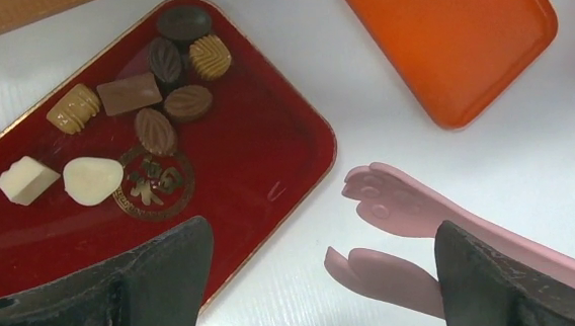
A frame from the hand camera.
ok so the table seen at column 539, row 171 and the red tray seen at column 255, row 151, which one is further away from the camera in this shot
I'd go with the table.
Depth estimate for the spot at column 488, row 249, please. Give it in centimeters.
Somewhere near 10.6 centimetres.
Is the spot at column 377, row 186 nearer the camera than the spot at column 119, row 110, or is it the reverse?
Pretty sure it's the spot at column 377, row 186.
closest to cam between the spot at column 68, row 100 and the spot at column 560, row 173?
The spot at column 68, row 100, by the look of it.
The red tray seen at column 255, row 151 from the spot at column 377, row 186, distance, in centimeters?
About 18.4 centimetres apart.
From the camera, how far is the spot at column 186, row 272, in centimeters?
Its depth is about 12.7 centimetres.
For the log: distance between the spot at column 488, row 249 and the table seen at column 539, row 171, in centimeters?
Roughly 36.5 centimetres.
Range to the spot at column 458, row 258, in centimeters?
Somewhere near 11.4 centimetres.
